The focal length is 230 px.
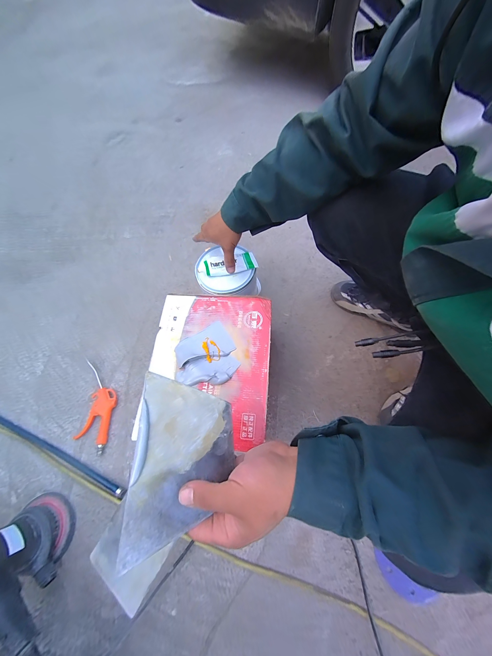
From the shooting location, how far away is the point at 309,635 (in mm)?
439

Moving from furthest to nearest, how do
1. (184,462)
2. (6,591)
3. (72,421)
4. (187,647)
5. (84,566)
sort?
(72,421)
(84,566)
(187,647)
(6,591)
(184,462)

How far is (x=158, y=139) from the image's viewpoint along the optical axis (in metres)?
1.101

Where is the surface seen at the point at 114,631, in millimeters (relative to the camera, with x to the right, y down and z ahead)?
(-261, 600, 455)

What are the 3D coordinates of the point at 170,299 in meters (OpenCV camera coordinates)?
(-0.177, -0.066, 0.537)

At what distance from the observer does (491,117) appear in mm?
169

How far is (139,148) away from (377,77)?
1.185 meters

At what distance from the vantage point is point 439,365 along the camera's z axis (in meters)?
0.401

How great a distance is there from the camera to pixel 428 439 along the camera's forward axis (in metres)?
0.261

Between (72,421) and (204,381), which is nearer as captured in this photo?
(204,381)

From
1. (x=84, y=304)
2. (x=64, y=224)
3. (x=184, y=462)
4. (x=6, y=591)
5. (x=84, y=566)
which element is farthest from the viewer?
(x=64, y=224)

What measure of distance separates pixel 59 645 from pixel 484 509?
78.7 centimetres

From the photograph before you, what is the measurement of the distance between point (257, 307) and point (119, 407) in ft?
1.536

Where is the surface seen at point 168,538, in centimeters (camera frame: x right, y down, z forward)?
(-7.2, 19.6, 21.3)

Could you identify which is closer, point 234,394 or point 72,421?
point 234,394

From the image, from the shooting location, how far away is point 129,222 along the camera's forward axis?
35.23 inches

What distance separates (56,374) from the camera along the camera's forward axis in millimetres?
674

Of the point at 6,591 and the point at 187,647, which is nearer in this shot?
the point at 6,591

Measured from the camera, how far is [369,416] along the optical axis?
58.2cm

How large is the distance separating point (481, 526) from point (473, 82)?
14.00 inches

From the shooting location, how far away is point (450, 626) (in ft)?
1.478

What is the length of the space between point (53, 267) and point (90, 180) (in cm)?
44.9

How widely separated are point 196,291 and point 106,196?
616mm
